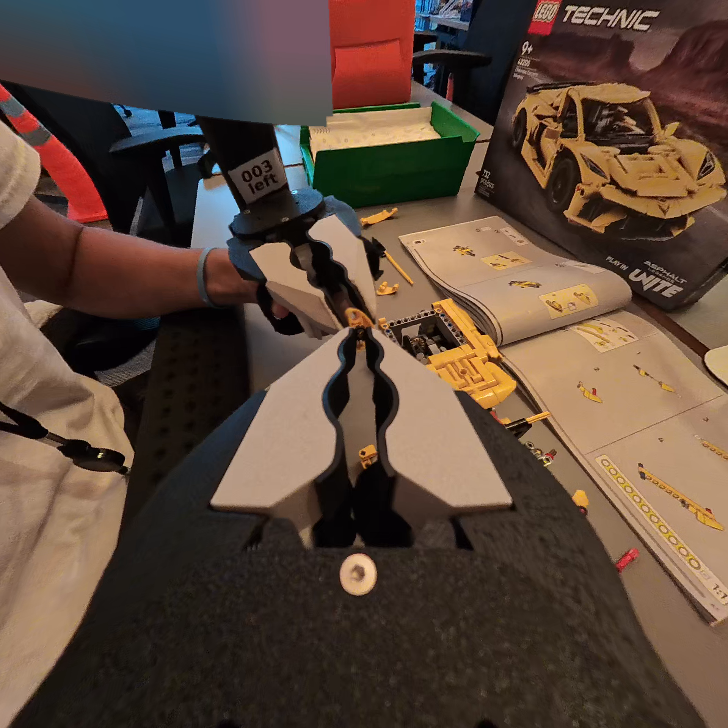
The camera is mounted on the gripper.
Length of the straight line joining pixel (474, 448) and pixel (519, 27)?
[A] 43.1 centimetres
[B] 140.7 centimetres
[C] 77.9 centimetres
B
Is the gap between the camera and pixel (474, 448) smaller than 3 centimetres?
[A] No
[B] Yes
A
Estimate the distance that separates pixel (668, 368) and pixel (254, 228).
[A] 21.9 centimetres
[B] 43.4 centimetres
B
